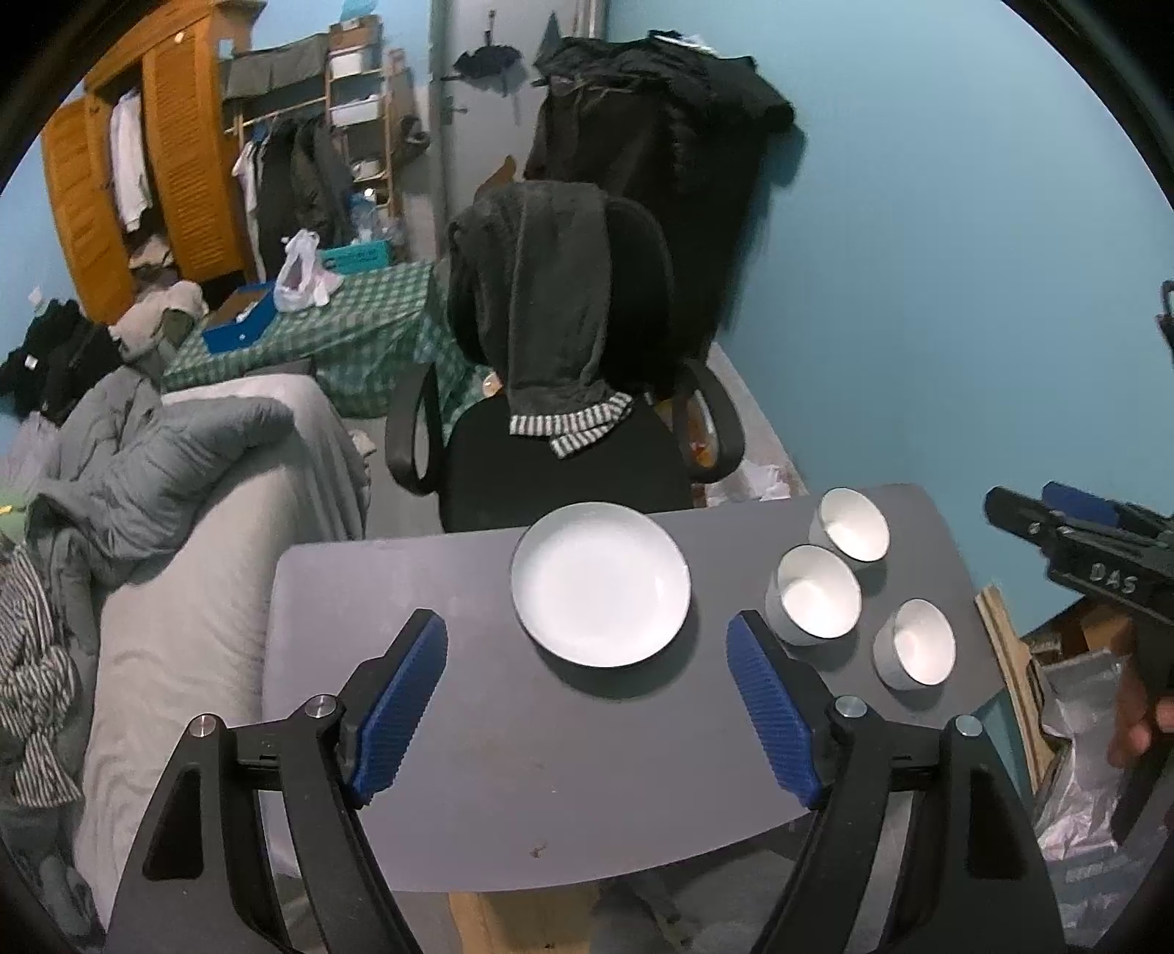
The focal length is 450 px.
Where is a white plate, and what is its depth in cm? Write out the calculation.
Position in the image: (599, 584)
Opposite edges: (511, 585), (691, 585)
Size in pixels = 691 − 511 = 180 px
Physical size ≈ 17.3 cm
Distance = focal length × physical size ÷ size in pixels = 450 × 17.3 ÷ 180 = 43.2 cm
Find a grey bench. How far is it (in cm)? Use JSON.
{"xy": [440, 588], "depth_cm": 44.2}
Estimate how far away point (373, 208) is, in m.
1.442
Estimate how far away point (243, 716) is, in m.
0.522
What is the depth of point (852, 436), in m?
0.755
